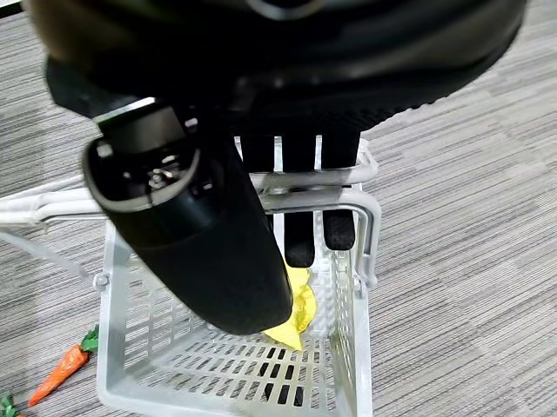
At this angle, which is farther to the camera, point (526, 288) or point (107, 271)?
point (526, 288)

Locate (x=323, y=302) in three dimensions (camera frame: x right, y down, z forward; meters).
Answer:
(0.086, 0.165, 0.498)

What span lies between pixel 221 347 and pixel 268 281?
32.2 centimetres

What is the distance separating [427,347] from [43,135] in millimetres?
1344

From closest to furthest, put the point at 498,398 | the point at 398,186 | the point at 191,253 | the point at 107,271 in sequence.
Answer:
1. the point at 191,253
2. the point at 107,271
3. the point at 498,398
4. the point at 398,186

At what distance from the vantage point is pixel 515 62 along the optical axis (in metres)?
1.033

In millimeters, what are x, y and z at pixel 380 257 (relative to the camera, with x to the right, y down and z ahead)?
(264, 106, 671)

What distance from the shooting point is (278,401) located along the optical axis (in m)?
0.280

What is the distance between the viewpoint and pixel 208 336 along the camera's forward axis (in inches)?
15.43

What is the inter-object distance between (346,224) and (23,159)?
1.183 metres

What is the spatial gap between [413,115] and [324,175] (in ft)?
3.199

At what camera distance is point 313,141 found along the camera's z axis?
114mm

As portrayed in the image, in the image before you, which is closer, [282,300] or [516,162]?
[282,300]

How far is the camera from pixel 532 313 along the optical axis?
591mm

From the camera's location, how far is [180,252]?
0.213 ft

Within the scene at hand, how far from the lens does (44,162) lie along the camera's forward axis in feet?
2.830

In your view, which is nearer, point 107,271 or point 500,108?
point 107,271

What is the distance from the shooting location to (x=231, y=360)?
0.327m

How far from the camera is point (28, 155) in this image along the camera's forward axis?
2.890 ft

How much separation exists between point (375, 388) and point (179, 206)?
63.6 cm

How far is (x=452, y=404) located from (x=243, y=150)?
67.8 cm

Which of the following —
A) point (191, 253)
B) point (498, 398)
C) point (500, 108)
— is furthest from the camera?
point (500, 108)

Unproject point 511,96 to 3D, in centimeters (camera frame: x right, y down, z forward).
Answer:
(84.7, -43.5, 93.9)
